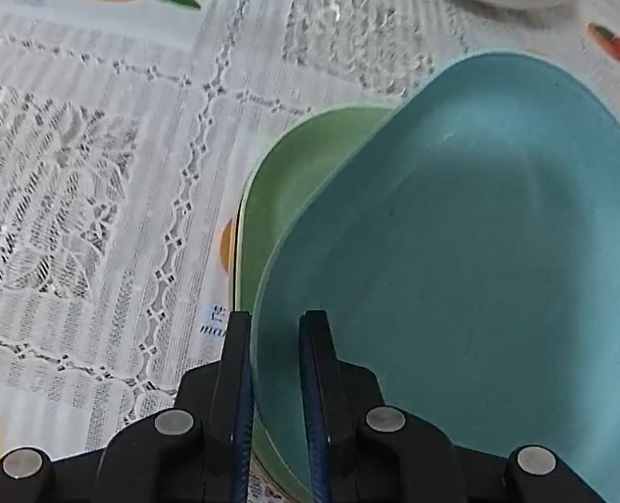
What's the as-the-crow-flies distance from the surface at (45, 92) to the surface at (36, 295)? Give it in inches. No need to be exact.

~3 inches.

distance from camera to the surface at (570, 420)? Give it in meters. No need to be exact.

~0.15 meters.

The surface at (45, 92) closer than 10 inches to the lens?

Yes.

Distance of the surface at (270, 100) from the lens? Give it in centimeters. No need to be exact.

~20 centimeters.

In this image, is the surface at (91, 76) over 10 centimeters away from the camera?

Yes.

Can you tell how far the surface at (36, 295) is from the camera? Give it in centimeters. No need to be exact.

~15 centimeters.

